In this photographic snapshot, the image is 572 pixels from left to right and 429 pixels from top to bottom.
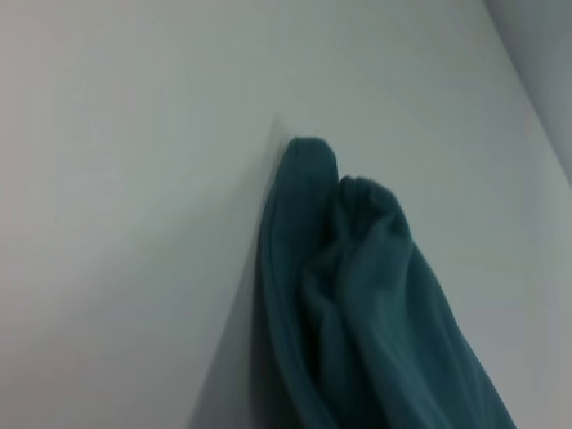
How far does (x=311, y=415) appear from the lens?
24.5cm

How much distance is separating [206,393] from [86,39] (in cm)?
10.5

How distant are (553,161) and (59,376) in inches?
33.62

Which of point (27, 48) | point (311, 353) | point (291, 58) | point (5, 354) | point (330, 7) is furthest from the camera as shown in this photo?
point (330, 7)

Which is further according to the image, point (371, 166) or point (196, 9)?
point (371, 166)

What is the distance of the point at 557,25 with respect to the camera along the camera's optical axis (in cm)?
89.0

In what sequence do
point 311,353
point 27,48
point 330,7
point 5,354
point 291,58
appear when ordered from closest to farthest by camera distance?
point 5,354 < point 27,48 < point 311,353 < point 291,58 < point 330,7

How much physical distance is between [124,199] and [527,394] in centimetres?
37.0

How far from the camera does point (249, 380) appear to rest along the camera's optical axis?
236mm

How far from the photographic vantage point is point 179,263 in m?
0.23

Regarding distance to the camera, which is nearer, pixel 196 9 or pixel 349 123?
pixel 196 9

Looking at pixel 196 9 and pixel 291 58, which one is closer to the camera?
pixel 196 9

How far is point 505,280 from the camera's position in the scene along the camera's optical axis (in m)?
0.56

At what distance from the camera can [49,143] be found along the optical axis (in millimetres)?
193

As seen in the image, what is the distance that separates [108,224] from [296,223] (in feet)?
0.34

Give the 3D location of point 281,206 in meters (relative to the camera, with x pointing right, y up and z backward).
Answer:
(-0.002, 0.003, -0.286)

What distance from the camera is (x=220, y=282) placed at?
240mm

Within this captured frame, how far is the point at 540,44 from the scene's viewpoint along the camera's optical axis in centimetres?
90.6

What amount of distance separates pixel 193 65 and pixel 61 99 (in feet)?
0.25

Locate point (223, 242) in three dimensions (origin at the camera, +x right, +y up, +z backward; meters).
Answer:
(-0.020, -0.009, -0.249)

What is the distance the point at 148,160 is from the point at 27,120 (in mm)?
46

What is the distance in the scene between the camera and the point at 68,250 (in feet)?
0.61

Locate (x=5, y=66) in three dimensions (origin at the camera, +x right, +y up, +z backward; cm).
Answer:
(-6.8, 3.6, -18.9)
